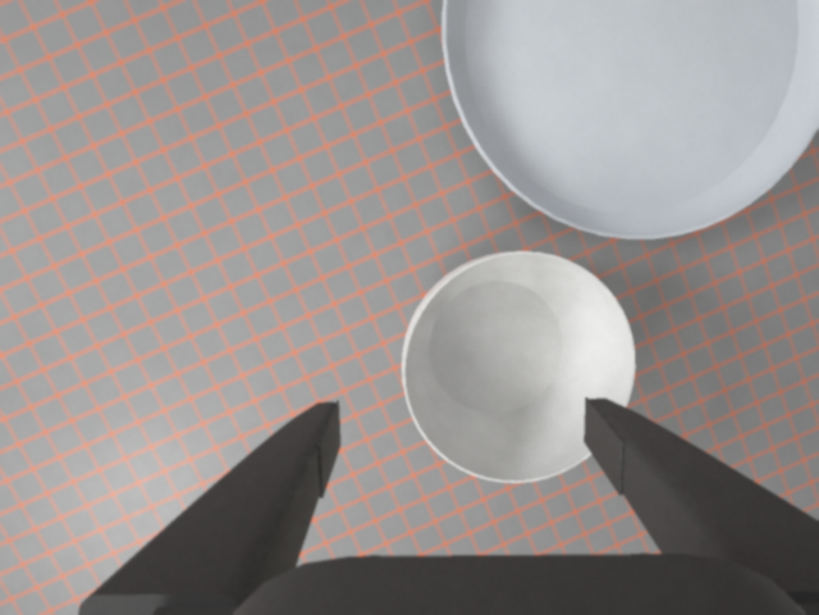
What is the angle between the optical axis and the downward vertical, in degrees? 9
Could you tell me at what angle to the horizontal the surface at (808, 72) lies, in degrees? 37
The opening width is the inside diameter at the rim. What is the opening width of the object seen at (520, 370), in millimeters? 139
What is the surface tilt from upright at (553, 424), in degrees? 25
